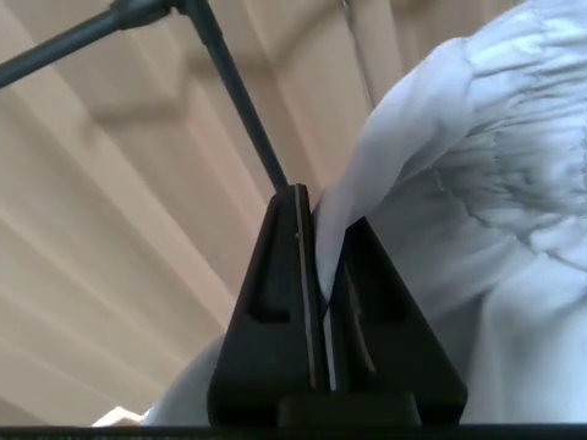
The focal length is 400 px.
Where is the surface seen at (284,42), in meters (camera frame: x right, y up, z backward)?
(-0.013, 0.231, -0.515)

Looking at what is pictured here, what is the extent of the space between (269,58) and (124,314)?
603 millimetres

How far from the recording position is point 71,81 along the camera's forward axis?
50.1 cm

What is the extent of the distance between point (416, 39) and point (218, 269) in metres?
0.513

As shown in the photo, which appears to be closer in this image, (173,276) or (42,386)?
(173,276)

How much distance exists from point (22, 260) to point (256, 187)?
0.452 meters

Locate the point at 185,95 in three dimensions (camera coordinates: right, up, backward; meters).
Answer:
(-0.149, 0.171, -0.541)

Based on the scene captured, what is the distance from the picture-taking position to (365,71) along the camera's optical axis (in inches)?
20.42

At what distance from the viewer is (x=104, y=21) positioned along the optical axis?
0.333m

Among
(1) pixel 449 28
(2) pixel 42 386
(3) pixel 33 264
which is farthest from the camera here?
(2) pixel 42 386

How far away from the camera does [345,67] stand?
1.705ft

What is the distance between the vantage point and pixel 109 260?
733mm

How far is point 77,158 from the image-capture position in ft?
1.887

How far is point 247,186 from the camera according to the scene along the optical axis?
639 millimetres

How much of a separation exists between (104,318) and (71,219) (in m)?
0.277

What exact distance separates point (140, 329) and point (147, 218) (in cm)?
33.5

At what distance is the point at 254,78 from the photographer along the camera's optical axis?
56.1cm

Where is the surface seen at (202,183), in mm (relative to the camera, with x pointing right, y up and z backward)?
(-146, 59, -633)

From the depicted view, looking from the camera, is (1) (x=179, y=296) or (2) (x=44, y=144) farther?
(1) (x=179, y=296)

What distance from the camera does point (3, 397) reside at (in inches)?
41.78

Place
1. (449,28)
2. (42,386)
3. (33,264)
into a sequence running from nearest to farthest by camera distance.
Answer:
(449,28), (33,264), (42,386)

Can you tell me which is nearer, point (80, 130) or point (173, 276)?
point (80, 130)

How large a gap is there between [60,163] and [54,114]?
3.49 inches
